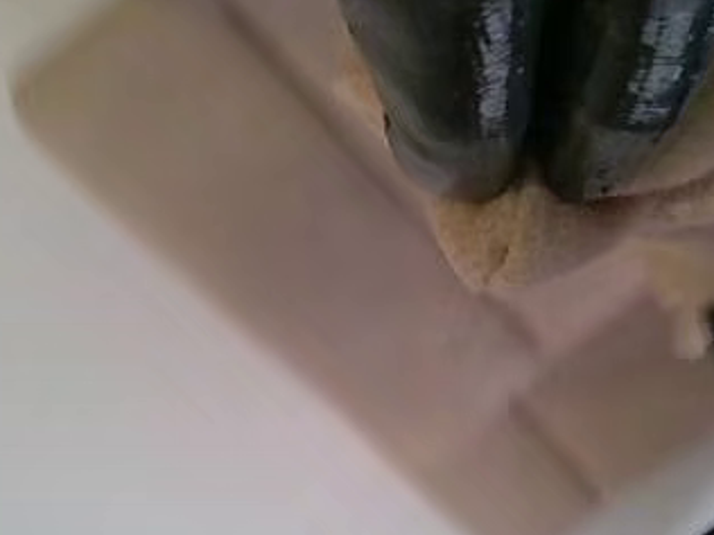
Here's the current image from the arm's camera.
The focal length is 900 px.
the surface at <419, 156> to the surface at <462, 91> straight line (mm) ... 13
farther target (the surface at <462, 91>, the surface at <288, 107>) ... surface at <288, 107>
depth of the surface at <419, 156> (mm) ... 81
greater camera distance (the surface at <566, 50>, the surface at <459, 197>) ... surface at <459, 197>
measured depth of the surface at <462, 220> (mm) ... 93
